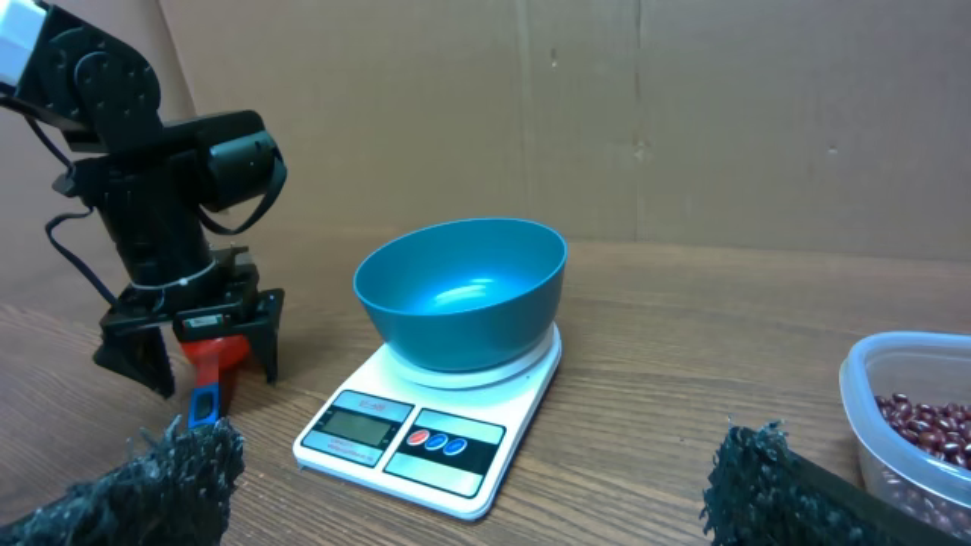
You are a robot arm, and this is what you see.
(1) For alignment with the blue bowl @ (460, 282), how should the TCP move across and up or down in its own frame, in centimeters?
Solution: left: 2.2, then down: 13.3
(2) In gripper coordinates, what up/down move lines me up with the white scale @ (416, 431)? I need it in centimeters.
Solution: down: 17.2
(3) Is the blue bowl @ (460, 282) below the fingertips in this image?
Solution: no
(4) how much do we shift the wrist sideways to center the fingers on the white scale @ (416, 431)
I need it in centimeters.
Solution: left: 4.6
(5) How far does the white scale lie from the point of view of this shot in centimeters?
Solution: 34.1
